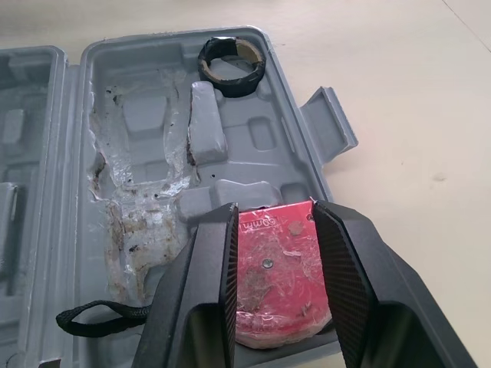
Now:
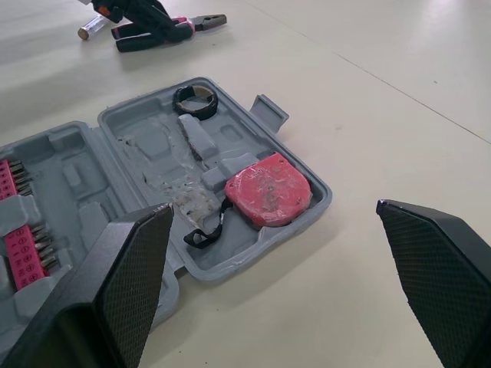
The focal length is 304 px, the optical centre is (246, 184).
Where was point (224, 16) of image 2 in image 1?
out of view
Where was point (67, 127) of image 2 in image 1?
[38, 53]
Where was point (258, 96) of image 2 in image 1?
[321, 90]
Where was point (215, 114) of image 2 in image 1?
[253, 94]
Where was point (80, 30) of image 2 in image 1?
out of view
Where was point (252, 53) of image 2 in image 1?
[354, 11]
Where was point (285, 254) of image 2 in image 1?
out of view
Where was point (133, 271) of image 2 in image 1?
on the gripper
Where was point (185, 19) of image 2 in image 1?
out of view
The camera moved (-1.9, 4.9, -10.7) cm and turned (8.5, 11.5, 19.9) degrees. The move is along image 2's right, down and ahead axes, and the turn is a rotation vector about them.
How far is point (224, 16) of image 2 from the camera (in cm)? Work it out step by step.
Match in image 1: out of view, so can't triangulate
Depth by eye ≈ 43.3 cm
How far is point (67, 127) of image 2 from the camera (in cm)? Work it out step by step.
Match in image 1: (38, 53)
Lens distortion: small
Without the rotation = (38, 53) rotated by (-8.5, -11.5, -19.9) degrees = (-88, 183)
Shift in x = -88 - 67 = -155 px
Pixels from centre = -88 - 246 = -334 px
Depth = (focal length × move right - pixels from centre × move ahead) / shift = (304 × (-1.9) - (-334) × (-10.7)) / (-155) = (-577.6 - 3573.8) / (-155) = -4151.4 / (-155) = 26.8 cm
